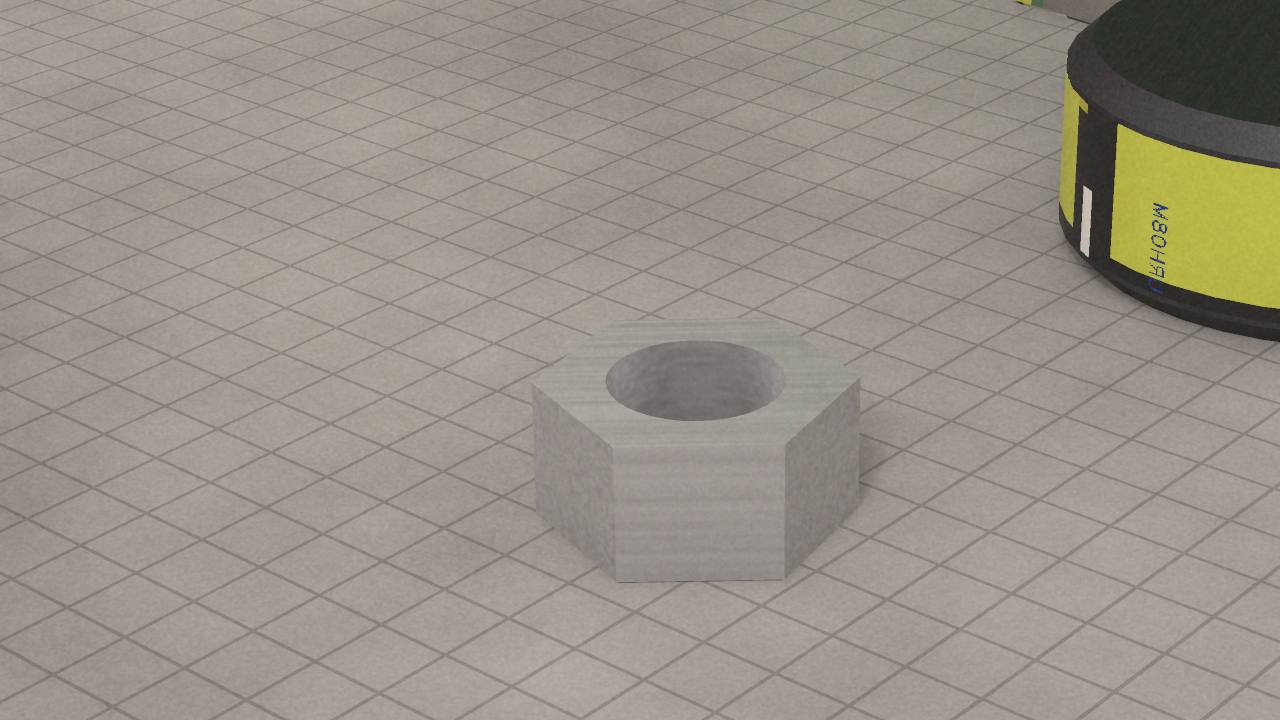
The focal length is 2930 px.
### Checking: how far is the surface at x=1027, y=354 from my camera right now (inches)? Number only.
17.6

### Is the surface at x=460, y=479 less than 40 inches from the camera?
yes

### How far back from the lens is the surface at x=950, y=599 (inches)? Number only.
15.0

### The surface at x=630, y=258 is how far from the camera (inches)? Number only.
19.0

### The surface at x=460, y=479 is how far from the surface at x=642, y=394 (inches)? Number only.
1.2

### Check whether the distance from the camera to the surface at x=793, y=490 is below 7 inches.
no

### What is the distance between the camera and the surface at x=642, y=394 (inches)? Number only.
16.0

